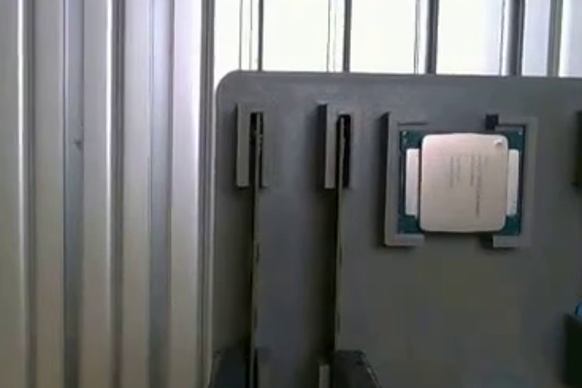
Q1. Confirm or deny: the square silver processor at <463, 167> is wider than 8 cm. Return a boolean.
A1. False

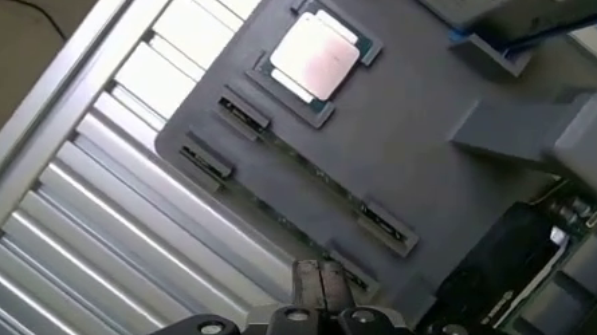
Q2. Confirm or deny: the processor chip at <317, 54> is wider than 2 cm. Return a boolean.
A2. True

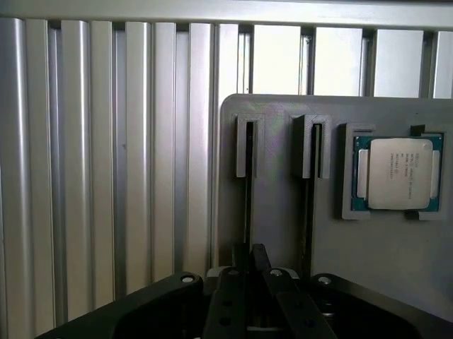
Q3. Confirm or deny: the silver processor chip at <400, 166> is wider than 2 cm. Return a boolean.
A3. True

